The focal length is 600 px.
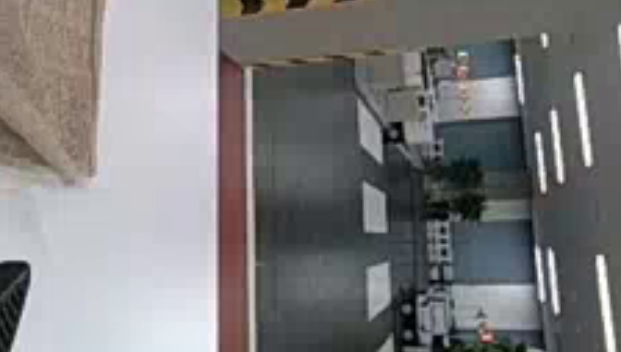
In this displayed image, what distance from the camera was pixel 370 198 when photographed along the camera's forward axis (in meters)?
7.09

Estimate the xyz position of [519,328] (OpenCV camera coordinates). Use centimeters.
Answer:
(455.1, 331.3, 1399.9)

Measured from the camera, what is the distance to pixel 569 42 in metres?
8.46

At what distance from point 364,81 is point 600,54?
273.7 cm

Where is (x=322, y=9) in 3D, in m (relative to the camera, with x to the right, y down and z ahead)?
(0.043, -0.638, 2.265)

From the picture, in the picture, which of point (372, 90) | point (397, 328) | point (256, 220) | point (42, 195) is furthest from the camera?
point (397, 328)

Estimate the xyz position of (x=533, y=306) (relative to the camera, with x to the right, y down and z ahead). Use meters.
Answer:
(4.853, 2.822, 13.966)

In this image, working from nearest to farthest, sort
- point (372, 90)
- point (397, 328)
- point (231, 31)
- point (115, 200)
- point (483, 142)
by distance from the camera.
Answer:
point (115, 200) < point (231, 31) < point (372, 90) < point (397, 328) < point (483, 142)

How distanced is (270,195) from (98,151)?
317.1 centimetres

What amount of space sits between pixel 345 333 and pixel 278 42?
131.85 inches

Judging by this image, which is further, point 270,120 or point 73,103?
point 270,120

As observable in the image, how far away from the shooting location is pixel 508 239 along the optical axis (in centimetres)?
1418.1

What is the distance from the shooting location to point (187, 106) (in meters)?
0.51

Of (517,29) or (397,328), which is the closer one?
(517,29)

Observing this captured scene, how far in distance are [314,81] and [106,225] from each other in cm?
443.2

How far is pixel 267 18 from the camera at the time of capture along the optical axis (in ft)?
7.61

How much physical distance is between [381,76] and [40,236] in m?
7.16

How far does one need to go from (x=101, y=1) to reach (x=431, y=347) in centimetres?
942.0

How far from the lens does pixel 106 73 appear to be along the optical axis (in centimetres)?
38.6

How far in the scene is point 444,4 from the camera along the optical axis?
7.449 ft

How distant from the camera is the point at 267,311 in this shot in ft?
11.05

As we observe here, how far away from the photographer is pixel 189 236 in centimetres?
50.5

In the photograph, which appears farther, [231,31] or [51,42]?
[231,31]
